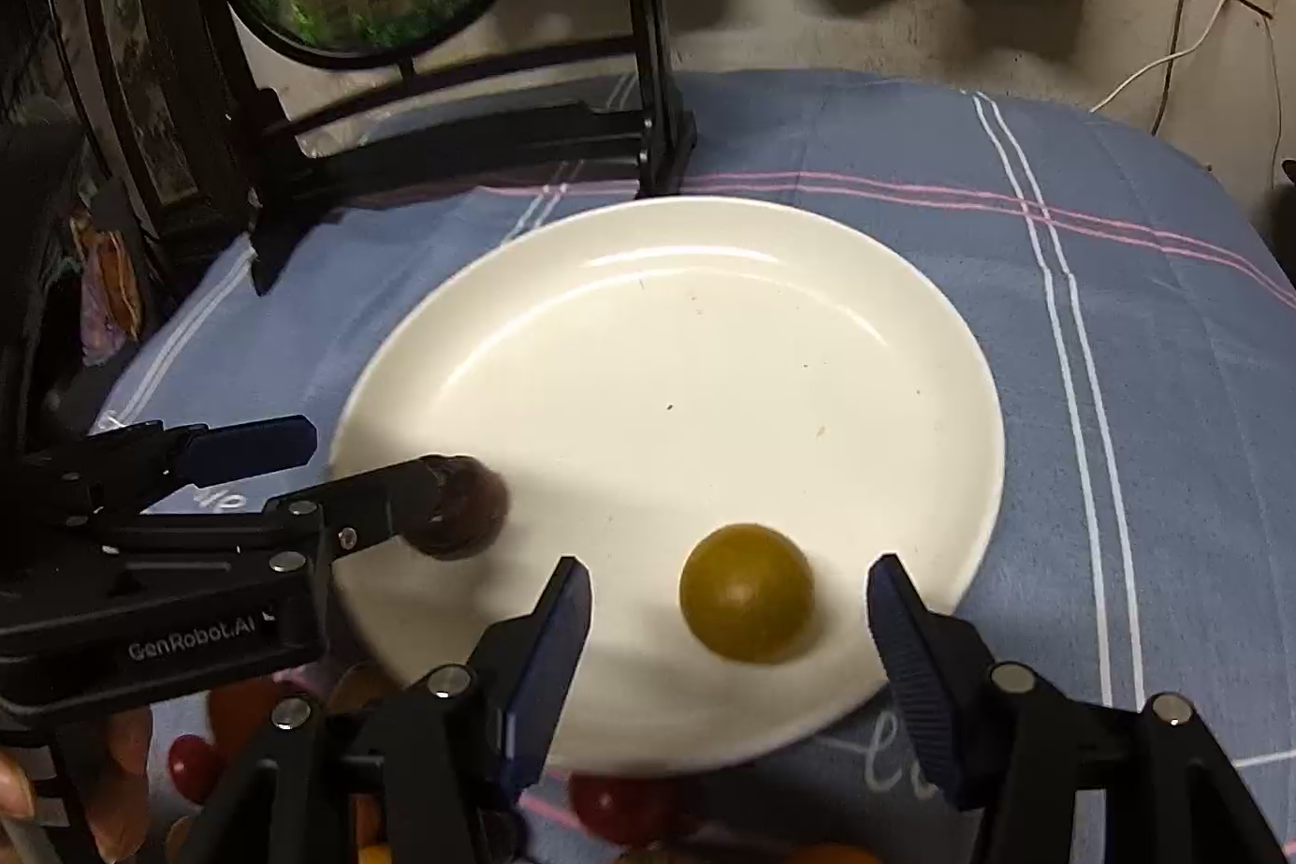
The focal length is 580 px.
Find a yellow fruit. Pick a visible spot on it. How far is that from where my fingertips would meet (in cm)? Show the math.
Where the fingertips would meet: at (737, 581), depth ≈ 12.9 cm
Yellow fruit: at (748, 591), depth ≈ 14.6 cm
Forward = object depth - fingertip depth = 14.6 - 12.9 = 1.7 cm
Right of the fingertips ≈ 0.3 cm
Down from the fingertips ≈ 0.7 cm
Distance = sqrt(forward^2 + right^2 + down^2) = sqrt(1.7^2 + 0.3^2 + 0.7^2) = 1.9 cm
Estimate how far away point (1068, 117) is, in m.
0.37
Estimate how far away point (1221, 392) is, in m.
0.20
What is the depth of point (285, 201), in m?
0.35
